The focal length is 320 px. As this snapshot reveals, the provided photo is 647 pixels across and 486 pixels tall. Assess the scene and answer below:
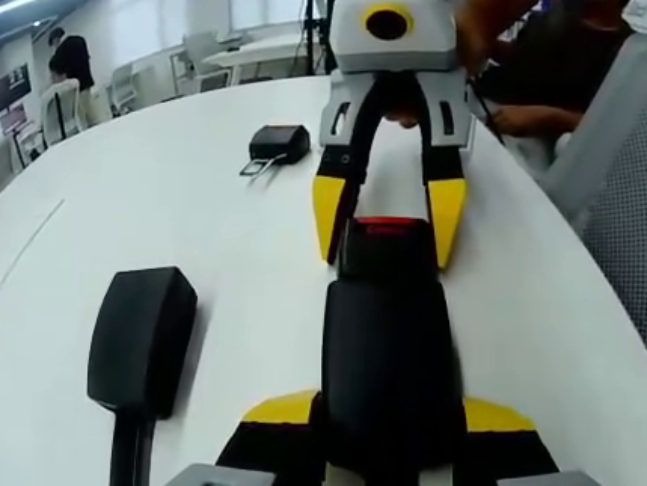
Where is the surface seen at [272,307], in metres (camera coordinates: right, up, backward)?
(-0.028, -0.033, -0.166)

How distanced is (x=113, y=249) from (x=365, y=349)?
22.5 cm

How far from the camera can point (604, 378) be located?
0.099 m

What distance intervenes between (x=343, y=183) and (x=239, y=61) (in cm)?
197.4

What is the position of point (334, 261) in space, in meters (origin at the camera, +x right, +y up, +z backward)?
(0.006, -0.011, -0.184)

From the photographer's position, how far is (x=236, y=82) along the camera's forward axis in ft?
6.253

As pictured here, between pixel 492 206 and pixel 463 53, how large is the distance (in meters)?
0.117

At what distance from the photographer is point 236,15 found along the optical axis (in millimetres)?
3324

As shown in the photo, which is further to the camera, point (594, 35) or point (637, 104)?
point (594, 35)

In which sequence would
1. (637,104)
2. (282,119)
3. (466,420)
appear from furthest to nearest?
(282,119) > (637,104) > (466,420)

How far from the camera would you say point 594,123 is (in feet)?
0.584

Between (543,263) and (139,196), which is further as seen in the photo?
(139,196)

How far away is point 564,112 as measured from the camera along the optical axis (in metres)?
0.577

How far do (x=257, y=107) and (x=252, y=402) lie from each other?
445 millimetres

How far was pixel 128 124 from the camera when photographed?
0.565 meters

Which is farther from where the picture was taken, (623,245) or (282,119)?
(282,119)

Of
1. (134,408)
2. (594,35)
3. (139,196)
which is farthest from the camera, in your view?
(594,35)

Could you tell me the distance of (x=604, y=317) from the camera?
123 millimetres

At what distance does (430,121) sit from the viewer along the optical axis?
0.174 meters

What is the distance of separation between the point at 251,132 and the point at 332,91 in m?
0.203

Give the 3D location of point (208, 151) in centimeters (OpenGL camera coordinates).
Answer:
(-13.7, 10.4, -34.6)

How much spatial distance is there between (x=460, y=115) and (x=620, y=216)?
0.495 ft

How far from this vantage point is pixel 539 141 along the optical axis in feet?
2.087
